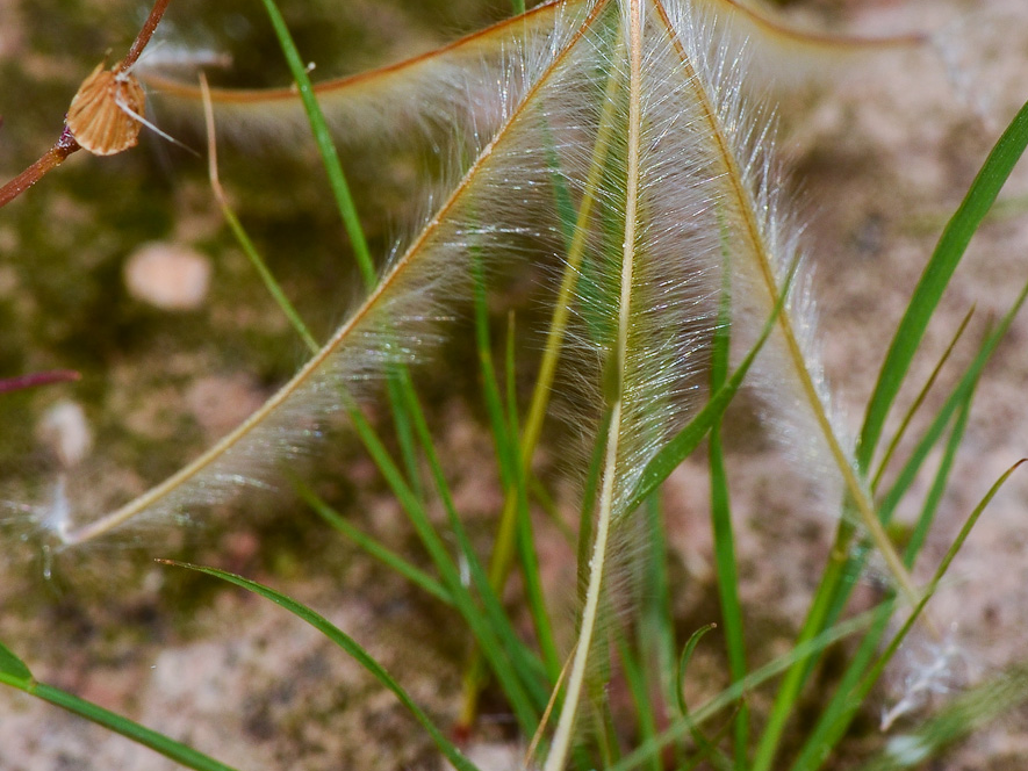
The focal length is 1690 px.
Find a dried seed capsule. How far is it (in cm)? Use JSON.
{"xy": [107, 113], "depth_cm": 9.9}
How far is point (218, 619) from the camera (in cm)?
12.8
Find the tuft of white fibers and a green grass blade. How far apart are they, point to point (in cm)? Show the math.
Tuft of white fibers: pixel (591, 200), depth: about 11.0 cm
Green grass blade: pixel (340, 200), depth: about 11.4 cm
Difference in the image plane: about 1.7 cm
Depth difference = 11.4 - 11.0 = 0.4 cm
Straight-line distance = sqrt(difference in the image plane^2 + depth difference^2) = sqrt(1.7^2 + 0.4^2) = 1.7 cm
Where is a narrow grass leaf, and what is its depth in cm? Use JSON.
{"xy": [951, 254], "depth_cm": 10.9}
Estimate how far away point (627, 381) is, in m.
0.104
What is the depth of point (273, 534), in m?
0.131
